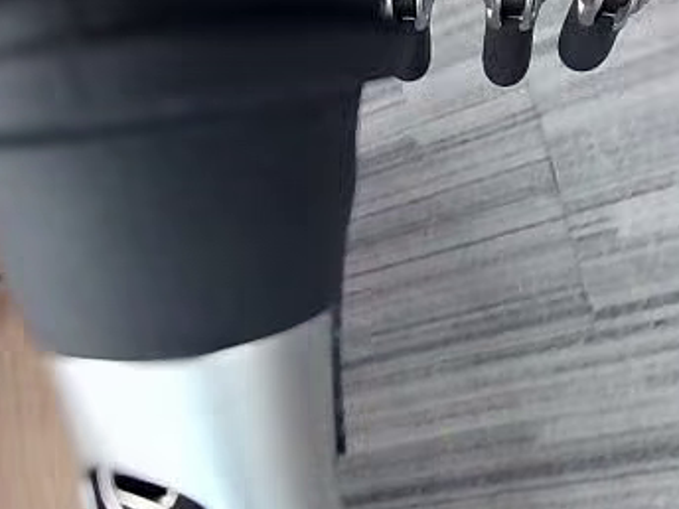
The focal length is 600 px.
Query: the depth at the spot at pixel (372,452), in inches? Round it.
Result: 27 in
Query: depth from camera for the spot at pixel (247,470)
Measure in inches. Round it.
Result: 2 in
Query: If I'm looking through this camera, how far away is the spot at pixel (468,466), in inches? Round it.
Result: 24 in
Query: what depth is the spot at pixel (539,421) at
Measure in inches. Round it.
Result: 23 in
